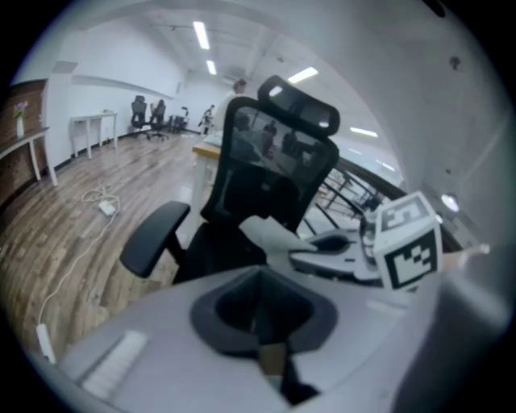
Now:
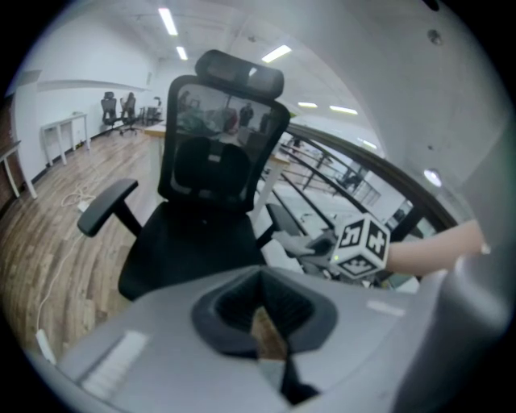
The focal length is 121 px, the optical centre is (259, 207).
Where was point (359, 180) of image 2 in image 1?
[377, 203]
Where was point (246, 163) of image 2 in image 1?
[296, 195]
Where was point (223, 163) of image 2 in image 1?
[273, 192]
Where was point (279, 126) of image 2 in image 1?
[328, 162]
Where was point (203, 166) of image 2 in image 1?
[255, 194]
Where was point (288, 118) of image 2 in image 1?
[337, 154]
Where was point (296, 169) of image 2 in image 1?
hidden
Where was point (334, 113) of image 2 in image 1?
[354, 134]
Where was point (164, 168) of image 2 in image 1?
[214, 191]
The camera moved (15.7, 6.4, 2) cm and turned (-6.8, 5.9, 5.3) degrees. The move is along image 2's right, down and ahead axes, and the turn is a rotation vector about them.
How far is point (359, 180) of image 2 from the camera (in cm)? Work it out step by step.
In image 1: (377, 203)
Lens distortion: too large to triangulate
Depth by eye ≈ 359.8 cm
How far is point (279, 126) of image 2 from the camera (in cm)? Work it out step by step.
In image 1: (328, 162)
Lens distortion: too large to triangulate
Depth by eye ≈ 47.4 cm
